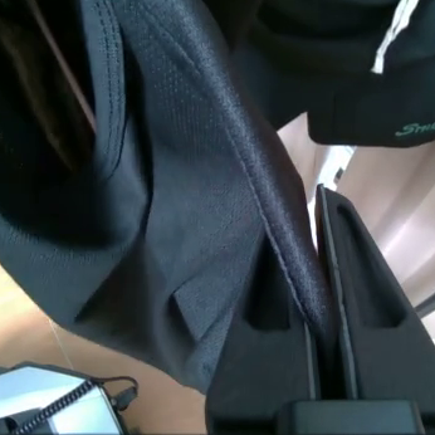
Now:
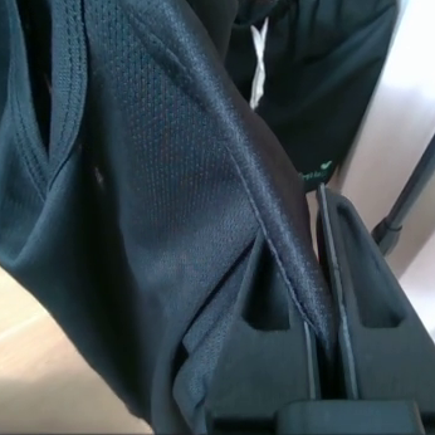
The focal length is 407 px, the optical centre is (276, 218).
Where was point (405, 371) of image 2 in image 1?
on the gripper
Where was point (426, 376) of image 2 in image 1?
on the gripper
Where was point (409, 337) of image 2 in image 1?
on the gripper
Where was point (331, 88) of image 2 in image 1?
out of view
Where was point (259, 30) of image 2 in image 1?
out of view
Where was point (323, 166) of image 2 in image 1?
out of view
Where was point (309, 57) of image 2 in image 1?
out of view
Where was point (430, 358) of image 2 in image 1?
on the gripper
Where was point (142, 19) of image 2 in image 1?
on the gripper
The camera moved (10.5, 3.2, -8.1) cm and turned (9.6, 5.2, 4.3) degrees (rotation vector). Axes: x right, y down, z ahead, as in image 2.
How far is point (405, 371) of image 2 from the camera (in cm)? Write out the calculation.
Same point in image 1: it moves with the camera, so can't triangulate
Estimated depth ≈ 7.5 cm
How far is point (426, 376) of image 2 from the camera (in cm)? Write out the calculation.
Same point in image 1: it moves with the camera, so can't triangulate
Estimated depth ≈ 7.3 cm
